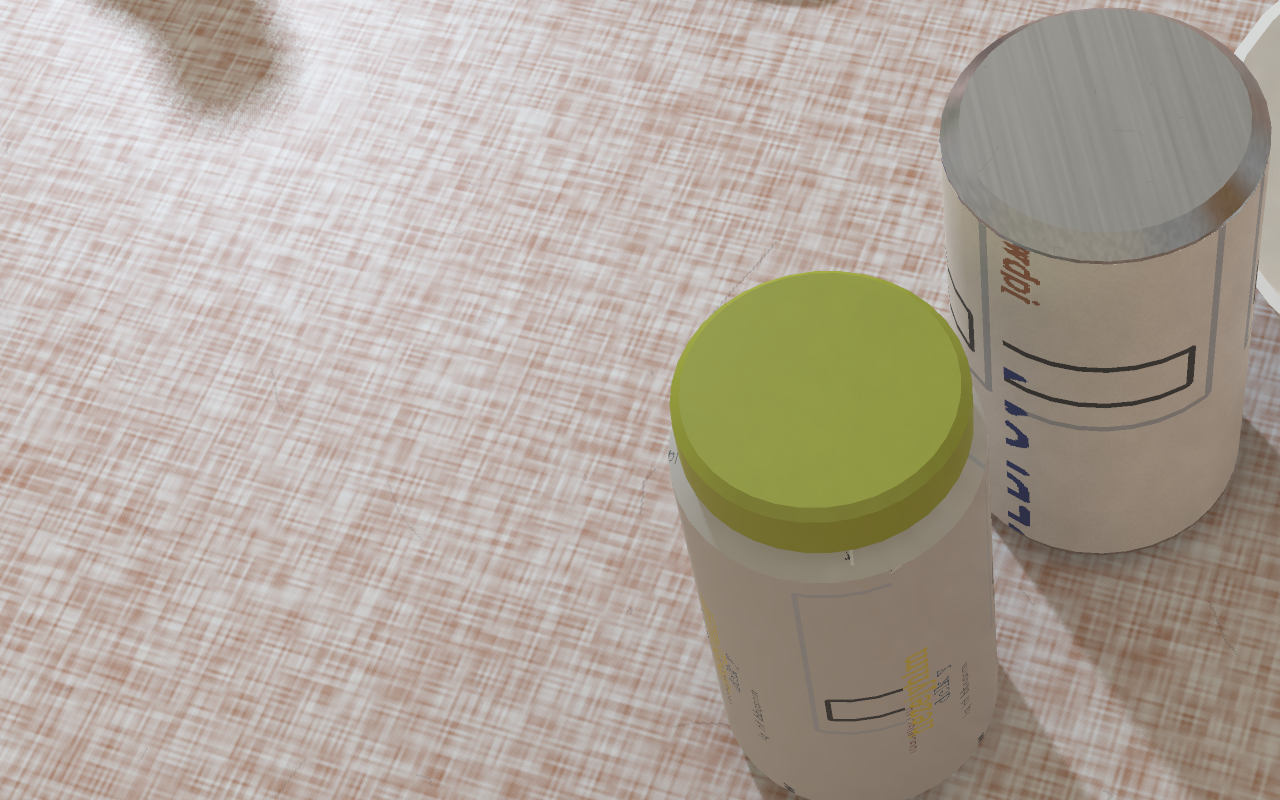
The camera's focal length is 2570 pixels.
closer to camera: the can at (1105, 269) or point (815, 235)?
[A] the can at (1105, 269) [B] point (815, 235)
A
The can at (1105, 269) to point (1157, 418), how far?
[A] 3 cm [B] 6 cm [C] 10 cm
B
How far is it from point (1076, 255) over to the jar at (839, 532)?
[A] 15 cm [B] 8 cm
B
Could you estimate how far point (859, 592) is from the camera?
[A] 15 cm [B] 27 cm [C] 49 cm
C
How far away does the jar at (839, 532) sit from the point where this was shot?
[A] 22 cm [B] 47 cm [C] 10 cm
B
